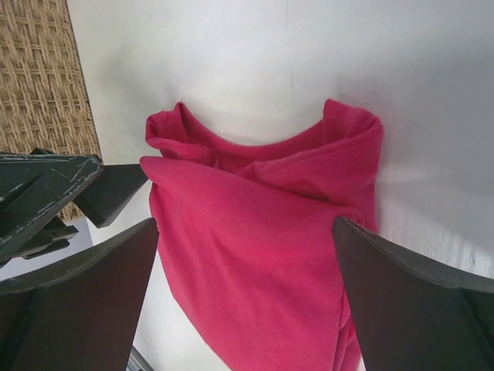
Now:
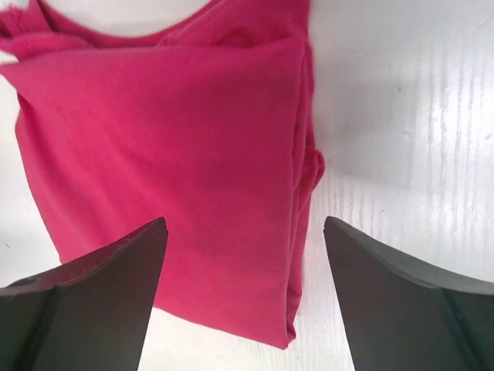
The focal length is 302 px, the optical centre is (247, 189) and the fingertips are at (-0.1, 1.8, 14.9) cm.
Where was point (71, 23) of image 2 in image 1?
[198, 124]
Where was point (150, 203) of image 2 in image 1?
[229, 289]
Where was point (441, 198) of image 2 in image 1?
out of view
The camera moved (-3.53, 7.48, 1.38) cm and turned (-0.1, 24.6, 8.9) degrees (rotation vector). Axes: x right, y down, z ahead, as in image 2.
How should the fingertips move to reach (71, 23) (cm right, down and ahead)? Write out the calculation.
Same point in image 1: (198, 124)
Lens distortion: small
With the camera's turn undone = (198, 124) rotated by (0.1, -24.6, -8.9) degrees = (33, 132)
Disparity in y = 132 - 23 = 109 px
Pixels from centre = 132 - 189 = -57 px
Depth = (focal length × move down - pixels from centre × move ahead) / disparity = (302 × 7.48 - (-57) × 1.38) / 109 = (2258.96 - (-78.66)) / 109 = 2337.62 / 109 = 21.4 cm
Right of the camera ≈ -12.6 cm
Down from the camera ≈ -11.9 cm
Offset = (right, down, depth) - fingertips = (-12.6, -11.9, 21.4) - (-0.1, 1.8, 14.9) = (-12.5, -13.7, 6.5) cm
Between the fingers? no
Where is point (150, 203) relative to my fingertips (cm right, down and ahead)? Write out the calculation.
Same point in image 1: (229, 289)
Lens distortion: small
With the camera's turn undone = (229, 289) rotated by (0.1, -24.6, -8.9) degrees = (106, 313)
Disparity in y = 313 - 203 = 110 px
Pixels from centre = 313 - 189 = 124 px
Depth = (focal length × move down - pixels from centre × move ahead) / disparity = (302 × 7.48 - 124 × 1.38) / 110 = (2258.96 - 171.12) / 110 = 2087.84 / 110 = 19.0 cm
Right of the camera = (x - centre x) × depth / focal length = (150 - 247) × 19.0 / 302 = -6.1 cm
Down from the camera = (y - centre y) × depth / focal length = (203 - 189) × 19.0 / 302 = 0.9 cm
Offset = (right, down, depth) - fingertips = (-6.1, 0.9, 19.0) - (-0.1, 1.8, 14.9) = (-6.0, -0.9, 4.1) cm
Between the fingers? no
